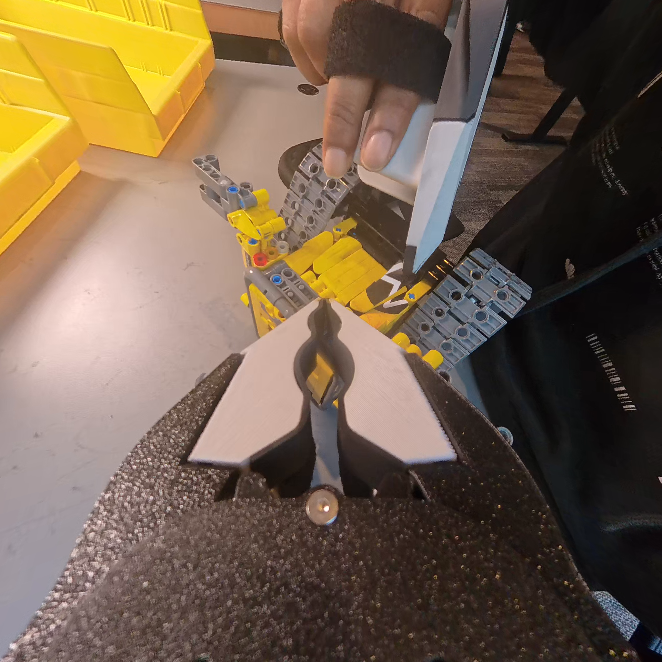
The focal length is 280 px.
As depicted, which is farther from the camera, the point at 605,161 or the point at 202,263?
the point at 202,263

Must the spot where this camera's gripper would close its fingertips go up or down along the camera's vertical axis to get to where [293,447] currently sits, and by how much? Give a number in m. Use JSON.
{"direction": "down", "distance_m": 0.044}

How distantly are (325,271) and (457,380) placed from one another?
173 mm

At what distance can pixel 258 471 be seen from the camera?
0.06 meters

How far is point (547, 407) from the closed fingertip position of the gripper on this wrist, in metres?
0.17

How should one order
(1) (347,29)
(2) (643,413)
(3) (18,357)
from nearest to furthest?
(1) (347,29)
(2) (643,413)
(3) (18,357)

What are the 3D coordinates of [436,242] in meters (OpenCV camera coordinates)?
(0.053, -0.044, 0.139)

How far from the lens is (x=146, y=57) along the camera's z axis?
391 millimetres

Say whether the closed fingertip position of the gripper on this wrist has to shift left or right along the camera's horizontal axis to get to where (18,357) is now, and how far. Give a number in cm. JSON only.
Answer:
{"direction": "left", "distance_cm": 23.2}

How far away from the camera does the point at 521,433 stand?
8.30 inches

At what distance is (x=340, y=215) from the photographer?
188 millimetres

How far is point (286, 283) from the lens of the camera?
0.15 metres

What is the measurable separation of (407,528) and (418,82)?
0.493 feet

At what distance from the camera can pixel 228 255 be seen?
28.2 centimetres

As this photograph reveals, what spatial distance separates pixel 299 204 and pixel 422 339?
11.6 centimetres

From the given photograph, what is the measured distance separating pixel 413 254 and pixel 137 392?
0.22 meters

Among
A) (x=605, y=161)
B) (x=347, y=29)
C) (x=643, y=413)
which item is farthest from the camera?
(x=605, y=161)

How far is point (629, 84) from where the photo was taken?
0.630 ft

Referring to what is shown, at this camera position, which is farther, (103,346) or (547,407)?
(103,346)

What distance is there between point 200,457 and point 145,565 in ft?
0.07

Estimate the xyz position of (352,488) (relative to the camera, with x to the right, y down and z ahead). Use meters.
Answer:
(0.015, 0.112, 0.198)

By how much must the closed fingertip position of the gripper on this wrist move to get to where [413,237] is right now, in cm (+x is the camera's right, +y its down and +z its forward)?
(4.0, -3.1, -1.9)

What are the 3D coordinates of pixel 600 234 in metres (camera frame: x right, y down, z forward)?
(0.173, -0.062, 0.178)

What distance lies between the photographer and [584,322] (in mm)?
187

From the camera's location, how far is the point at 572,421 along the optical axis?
7.41 inches

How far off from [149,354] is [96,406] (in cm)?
4.8

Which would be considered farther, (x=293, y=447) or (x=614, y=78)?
(x=614, y=78)
